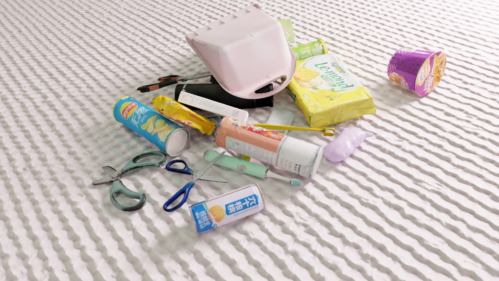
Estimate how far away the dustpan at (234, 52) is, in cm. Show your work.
Edges: (201, 60), (281, 24)
Real span parallel to the image plane ≈ 22.3 cm
Span in pixels = √((281 - 201)² + (60 - 24)²) = 88 px
Focal length ≈ 360 px
Depth = focal length × real span / span in pixels = 360 × 22.3 / 88 = 91.2 cm
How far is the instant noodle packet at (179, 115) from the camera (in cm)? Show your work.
Edges: (152, 99), (213, 132)
Real span parallel to the image plane ≈ 15.6 cm
Span in pixels = √((213 - 152)² + (132 - 99)²) = 69 px
Depth = focal length × real span / span in pixels = 360 × 15.6 / 69 = 81.4 cm
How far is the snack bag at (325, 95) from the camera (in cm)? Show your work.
Edges: (294, 102), (361, 83)
Real span parallel to the image plane ≈ 17.0 cm
Span in pixels = √((361 - 294)² + (102 - 83)²) = 70 px
Depth = focal length × real span / span in pixels = 360 × 17.0 / 70 = 87.4 cm
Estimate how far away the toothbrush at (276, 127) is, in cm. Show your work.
Edges: (255, 125), (334, 130)
Real span parallel to the image plane ≈ 17.6 cm
Span in pixels = √((334 - 255)² + (130 - 125)²) = 79 px
Depth = focal length × real span / span in pixels = 360 × 17.6 / 79 = 80.2 cm
